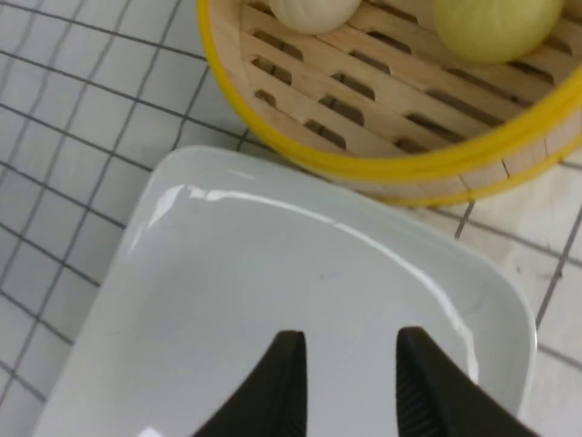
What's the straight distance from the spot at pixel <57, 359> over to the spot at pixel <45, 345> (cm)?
Approximately 1.8 centimeters.
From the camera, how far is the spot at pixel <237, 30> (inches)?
It's roughly 13.2 inches from the lens.
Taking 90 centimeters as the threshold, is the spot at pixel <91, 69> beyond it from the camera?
no
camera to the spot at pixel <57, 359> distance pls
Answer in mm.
Close to 407 millimeters.
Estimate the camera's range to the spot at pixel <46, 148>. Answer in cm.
It's roughly 47.0 centimeters from the lens.
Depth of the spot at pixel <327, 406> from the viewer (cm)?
Maybe 29.3 centimeters.
